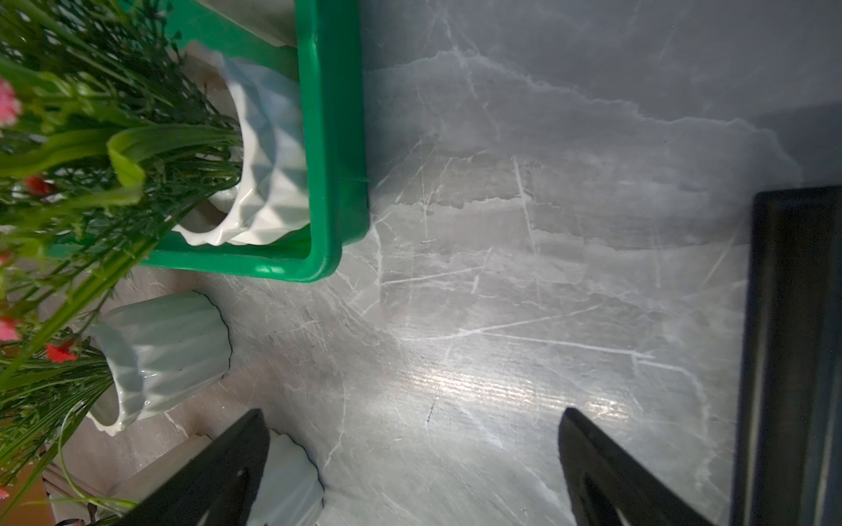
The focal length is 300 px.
How far does the camera sit from the pot located at (162, 338)?
236mm

My fingers vs the pot located at (162, 338): how far apart, left to right?
202mm to the left

